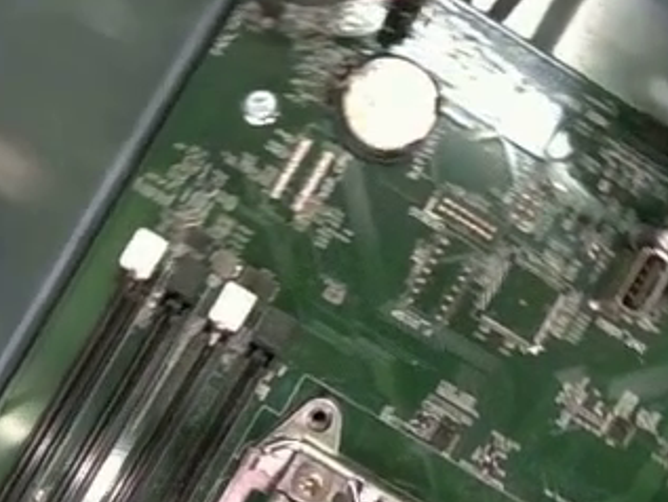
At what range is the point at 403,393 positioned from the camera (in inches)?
7.39

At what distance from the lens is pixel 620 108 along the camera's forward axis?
7.67 inches

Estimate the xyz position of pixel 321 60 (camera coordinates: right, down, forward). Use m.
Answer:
(-0.003, -0.042, 0.189)

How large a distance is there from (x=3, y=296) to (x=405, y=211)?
0.09 m

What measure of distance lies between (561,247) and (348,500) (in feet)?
0.24

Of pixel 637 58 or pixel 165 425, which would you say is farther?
pixel 637 58

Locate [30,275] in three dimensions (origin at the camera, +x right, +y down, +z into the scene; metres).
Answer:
(-0.060, 0.005, 0.163)

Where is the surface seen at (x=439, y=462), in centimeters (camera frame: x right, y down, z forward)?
(2.4, 4.8, 18.8)

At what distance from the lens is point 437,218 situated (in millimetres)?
190

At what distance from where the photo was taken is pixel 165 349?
0.18 meters

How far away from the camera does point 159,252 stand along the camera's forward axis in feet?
0.55

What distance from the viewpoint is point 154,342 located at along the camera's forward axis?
18.0 centimetres

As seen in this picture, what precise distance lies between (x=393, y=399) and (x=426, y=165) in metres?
0.05

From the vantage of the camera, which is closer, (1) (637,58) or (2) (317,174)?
(2) (317,174)

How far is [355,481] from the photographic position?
18.1 centimetres

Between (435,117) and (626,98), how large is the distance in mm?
52

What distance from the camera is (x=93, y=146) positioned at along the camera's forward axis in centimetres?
15.5

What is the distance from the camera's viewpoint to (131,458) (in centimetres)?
18.0

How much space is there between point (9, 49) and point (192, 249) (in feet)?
0.29

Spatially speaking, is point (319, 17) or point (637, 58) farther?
point (637, 58)

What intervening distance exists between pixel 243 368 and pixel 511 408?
62 mm
